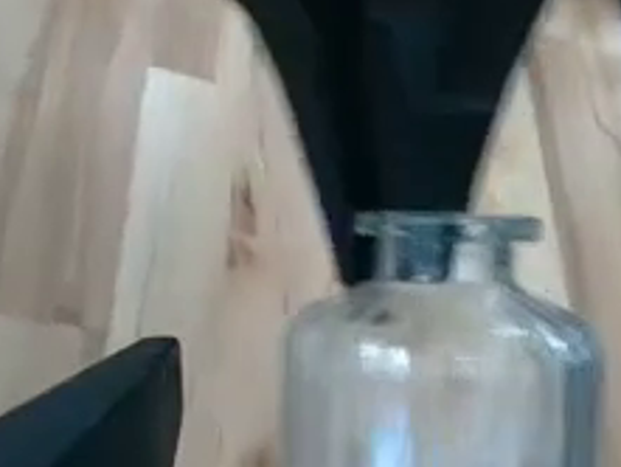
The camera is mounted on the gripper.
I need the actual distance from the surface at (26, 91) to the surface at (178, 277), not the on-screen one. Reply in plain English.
About 110 millimeters, straight-line.
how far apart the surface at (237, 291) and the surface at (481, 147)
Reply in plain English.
Roughly 228 millimeters in a straight line.
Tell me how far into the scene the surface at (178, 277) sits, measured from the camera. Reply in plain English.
That's 385 millimeters.
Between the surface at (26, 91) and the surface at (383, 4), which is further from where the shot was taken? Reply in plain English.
It's the surface at (26, 91).
